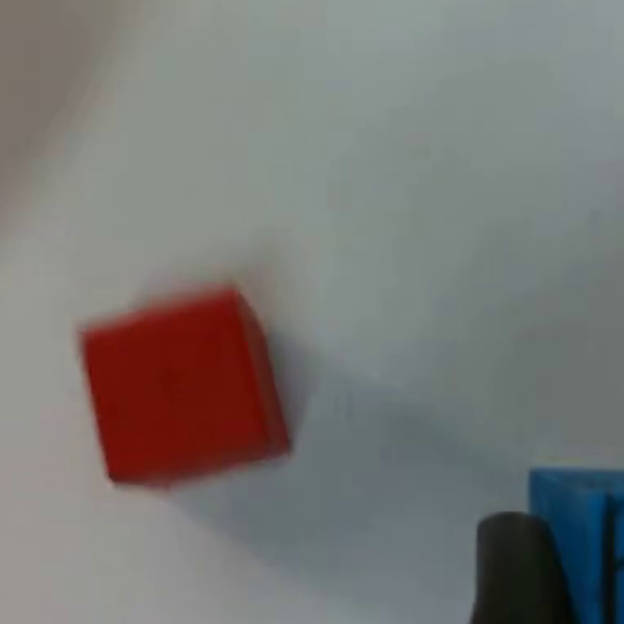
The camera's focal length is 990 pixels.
Question: Is the small red block located at 180,378 too wide for the jaws at an opening of 0.5 inches? Answer yes or no.
Answer: yes

Question: Does the small red block located at 180,378 need moving right or left to be centred horizontally in the frame?
Answer: right

